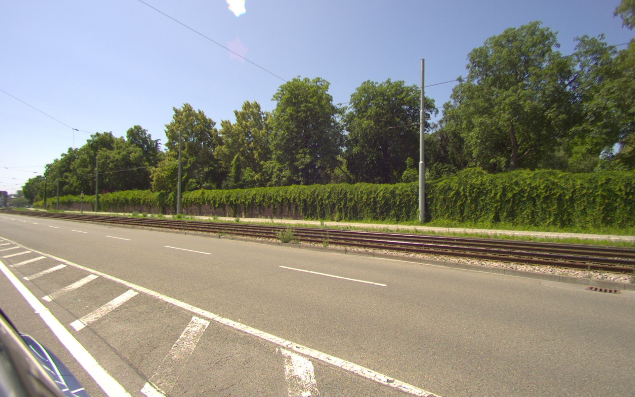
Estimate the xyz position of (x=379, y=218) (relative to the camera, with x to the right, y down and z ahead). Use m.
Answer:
(4.72, 1.48, 23.36)

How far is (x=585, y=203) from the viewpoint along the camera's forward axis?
1601 centimetres

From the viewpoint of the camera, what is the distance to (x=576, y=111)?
70.6 ft

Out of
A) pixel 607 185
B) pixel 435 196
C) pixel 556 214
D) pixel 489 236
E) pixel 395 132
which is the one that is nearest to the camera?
pixel 489 236

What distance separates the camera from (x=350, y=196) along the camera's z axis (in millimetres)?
24923

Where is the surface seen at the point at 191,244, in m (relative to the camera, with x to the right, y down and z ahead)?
(-4.58, 1.74, 12.53)

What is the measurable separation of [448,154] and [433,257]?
114 ft

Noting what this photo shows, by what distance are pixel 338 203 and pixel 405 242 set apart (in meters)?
12.0

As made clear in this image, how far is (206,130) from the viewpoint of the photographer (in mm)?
48720

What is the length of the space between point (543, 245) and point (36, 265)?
15.8 metres

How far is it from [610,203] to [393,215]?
11114 mm

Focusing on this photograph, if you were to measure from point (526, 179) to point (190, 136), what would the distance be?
144 ft

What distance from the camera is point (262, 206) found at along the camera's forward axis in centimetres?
3207

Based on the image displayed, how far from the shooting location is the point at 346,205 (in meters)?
25.2

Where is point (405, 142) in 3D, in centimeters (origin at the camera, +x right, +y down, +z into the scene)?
(900, -520, 3207)

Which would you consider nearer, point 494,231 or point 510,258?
point 510,258

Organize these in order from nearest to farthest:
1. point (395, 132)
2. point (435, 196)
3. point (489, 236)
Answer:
point (489, 236)
point (435, 196)
point (395, 132)

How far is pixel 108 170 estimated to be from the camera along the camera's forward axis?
2784 inches

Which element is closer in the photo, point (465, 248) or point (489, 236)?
point (465, 248)

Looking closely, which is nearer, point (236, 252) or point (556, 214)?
point (236, 252)

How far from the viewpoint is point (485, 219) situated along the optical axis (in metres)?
18.8

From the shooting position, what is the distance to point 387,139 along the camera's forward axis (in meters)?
30.3

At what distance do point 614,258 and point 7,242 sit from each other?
21614 mm
